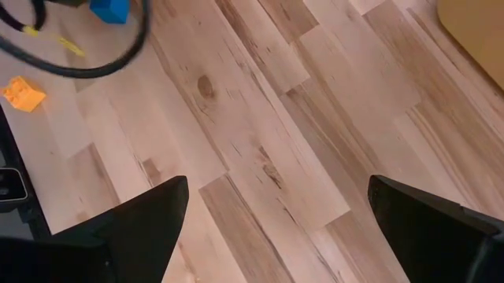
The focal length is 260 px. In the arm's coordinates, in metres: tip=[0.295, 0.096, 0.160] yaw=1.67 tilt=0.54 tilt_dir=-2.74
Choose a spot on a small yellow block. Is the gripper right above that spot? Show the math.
Small yellow block: pixel (25, 95)
Going straight down, the gripper lands at: (294, 183)
Error right in the image ≈ -0.333 m
Error up in the image ≈ 0.109 m
Image right, in the arm's axes = (cos(yaw), sin(yaw)) = (cos(1.67), sin(1.67)) = (-0.099, 0.995)
Image up, in the arm's axes = (-sin(yaw), cos(yaw)) = (-0.995, -0.099)
Move = error right · image right + error up · image up = -0.333 · (-0.099, 0.995) + 0.109 · (-0.995, -0.099) = (-0.075, -0.342) m
Target = tip + move = (0.295, 0.096) + (-0.075, -0.342) = (0.220, -0.246) m
Distance to move = √((-0.075)² + (-0.342)²) = 0.350 m
Lined up (within 0.02 m)? 0.350 ≥ 0.02, so no
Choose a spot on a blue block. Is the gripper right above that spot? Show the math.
Blue block: pixel (111, 15)
Going straight down, the gripper lands at: (294, 183)
Error right in the image ≈ -0.223 m
Error up in the image ≈ 0.209 m
Image right, in the arm's axes = (cos(yaw), sin(yaw)) = (cos(1.67), sin(1.67)) = (-0.099, 0.995)
Image up, in the arm's axes = (-sin(yaw), cos(yaw)) = (-0.995, -0.099)
Move = error right · image right + error up · image up = -0.223 · (-0.099, 0.995) + 0.209 · (-0.995, -0.099) = (-0.186, -0.243) m
Target = tip + move = (0.295, 0.096) + (-0.186, -0.243) = (0.109, -0.147) m
Distance to move = √((-0.186)² + (-0.243)²) = 0.306 m
Lined up (within 0.02 m)? 0.306 ≥ 0.02, so no
